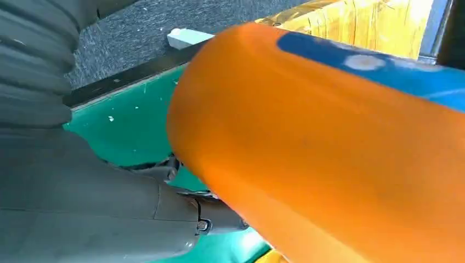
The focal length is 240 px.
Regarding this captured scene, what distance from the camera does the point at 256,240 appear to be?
0.362m

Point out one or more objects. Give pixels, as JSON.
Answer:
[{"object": "bottle", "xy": [329, 137]}]

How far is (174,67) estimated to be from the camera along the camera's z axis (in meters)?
0.188

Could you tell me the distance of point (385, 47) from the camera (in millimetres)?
299
